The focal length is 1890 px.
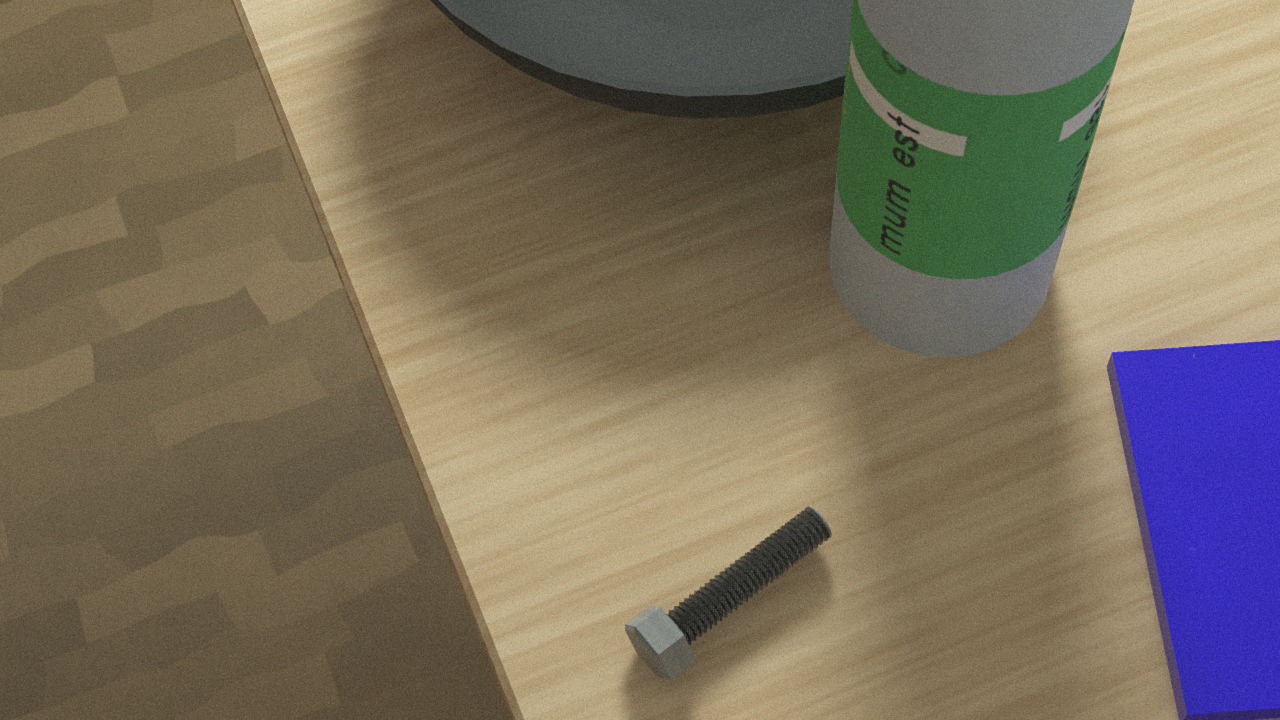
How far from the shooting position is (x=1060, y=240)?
476mm

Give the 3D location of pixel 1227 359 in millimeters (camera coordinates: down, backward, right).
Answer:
(0, -487, 151)

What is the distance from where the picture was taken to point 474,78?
549 mm

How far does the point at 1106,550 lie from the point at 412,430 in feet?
0.589

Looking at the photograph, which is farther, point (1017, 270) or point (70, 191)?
point (70, 191)

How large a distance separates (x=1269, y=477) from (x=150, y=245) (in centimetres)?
127.3

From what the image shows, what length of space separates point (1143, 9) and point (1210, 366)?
0.403ft

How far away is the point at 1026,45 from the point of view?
0.384 m

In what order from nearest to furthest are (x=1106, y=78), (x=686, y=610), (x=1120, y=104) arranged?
(x=1106, y=78), (x=686, y=610), (x=1120, y=104)

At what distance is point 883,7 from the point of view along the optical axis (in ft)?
1.299

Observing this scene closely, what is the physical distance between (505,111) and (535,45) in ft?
0.073

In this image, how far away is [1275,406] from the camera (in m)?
0.480

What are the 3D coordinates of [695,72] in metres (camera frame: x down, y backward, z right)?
(-0.082, -0.538, 0.016)

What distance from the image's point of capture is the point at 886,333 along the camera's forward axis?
1.634 feet

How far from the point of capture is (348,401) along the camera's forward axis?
152.3cm

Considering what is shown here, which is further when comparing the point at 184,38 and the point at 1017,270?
the point at 184,38

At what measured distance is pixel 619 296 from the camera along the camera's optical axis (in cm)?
51.2
